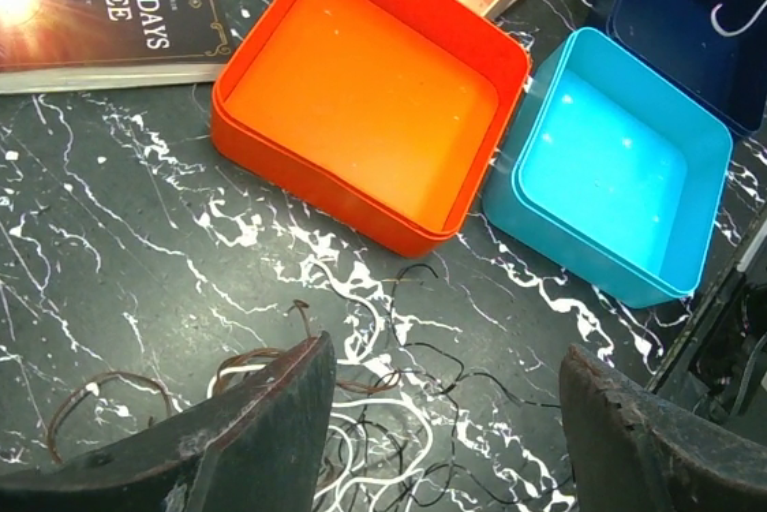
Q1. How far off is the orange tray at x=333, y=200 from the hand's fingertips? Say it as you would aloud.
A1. Eleven inches

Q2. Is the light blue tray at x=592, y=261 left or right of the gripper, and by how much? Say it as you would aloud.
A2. Five inches to the right

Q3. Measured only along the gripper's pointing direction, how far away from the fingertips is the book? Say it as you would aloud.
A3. Eleven inches

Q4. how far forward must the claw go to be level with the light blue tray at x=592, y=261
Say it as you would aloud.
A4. Nine inches

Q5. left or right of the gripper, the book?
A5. Left

